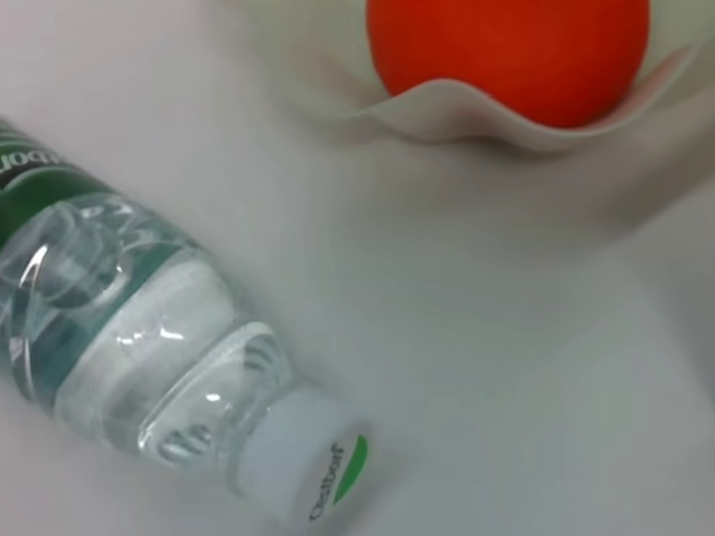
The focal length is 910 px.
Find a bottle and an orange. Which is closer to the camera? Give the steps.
Bottle: pixel (89, 302), depth ≈ 22.5 cm
Orange: pixel (560, 61), depth ≈ 26.9 cm
Comparison: 22.5 < 26.9
Answer: bottle
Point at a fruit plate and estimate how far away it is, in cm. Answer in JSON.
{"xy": [322, 64], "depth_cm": 31.1}
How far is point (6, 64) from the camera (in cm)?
35.5
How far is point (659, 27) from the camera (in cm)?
32.0
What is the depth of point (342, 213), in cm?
30.2
